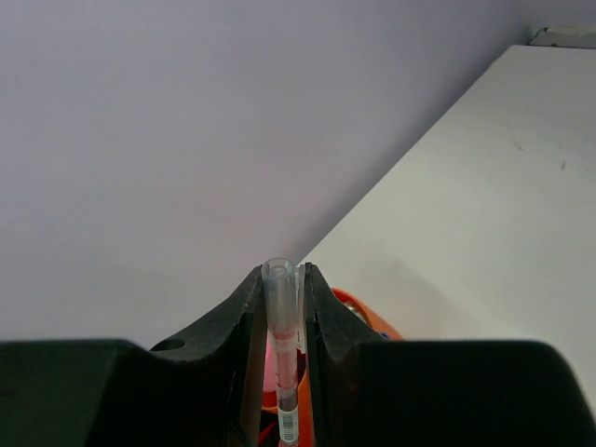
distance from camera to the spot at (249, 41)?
about 15.1 in
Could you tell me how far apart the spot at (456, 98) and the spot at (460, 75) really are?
about 1.1 in
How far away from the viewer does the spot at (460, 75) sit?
about 18.8 in
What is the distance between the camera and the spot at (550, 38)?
about 17.7 in
